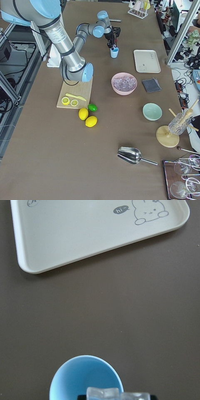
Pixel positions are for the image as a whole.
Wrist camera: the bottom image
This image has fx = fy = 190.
> How far does the camera sit from the held ice @ 116,393, in millimeters? Reply in plain English.
144mm.
> Estimate how far the point at 199,253 lies from the held ice @ 116,393 in the physical scene. I need it in millimeters. Reply in plain English.
Somewhere around 259mm.
> From this vantage point, how far off is the point at 79,382, in millimeters? Reply in plain English.
About 256mm from the camera.
> Along the viewing direction, how far away is the point at 148,263, in millimeters? Reply in plain English.
Close to 313mm.
> Is the point at 96,378 more than 600mm from where the picture was taken? Answer yes or no.
no
> distance camera the point at 154,260
I need it in millimeters. Reply in plain English.
312mm, roughly.
> how far is the point at 73,373 from the point at 96,378 in real life
I need it in millimeters. Reply in plain English.
Around 44mm, point to point.
> the depth at the point at 102,341, in millimeters? Reply in plain English.
I'd say 287mm.
